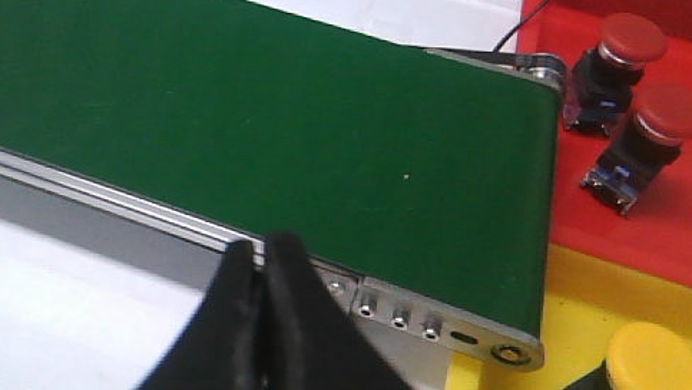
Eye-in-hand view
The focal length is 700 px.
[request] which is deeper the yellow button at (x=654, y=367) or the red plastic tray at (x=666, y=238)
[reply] It would be the red plastic tray.
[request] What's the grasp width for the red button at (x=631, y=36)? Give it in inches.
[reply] That'd be about 1.4 in.
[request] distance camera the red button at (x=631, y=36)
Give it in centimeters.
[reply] I'd estimate 41.3 cm.
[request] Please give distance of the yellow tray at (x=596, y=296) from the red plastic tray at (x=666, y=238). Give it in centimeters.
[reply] roughly 7.1 cm
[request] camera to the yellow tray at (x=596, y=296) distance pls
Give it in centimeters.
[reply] Estimated at 37.7 cm.
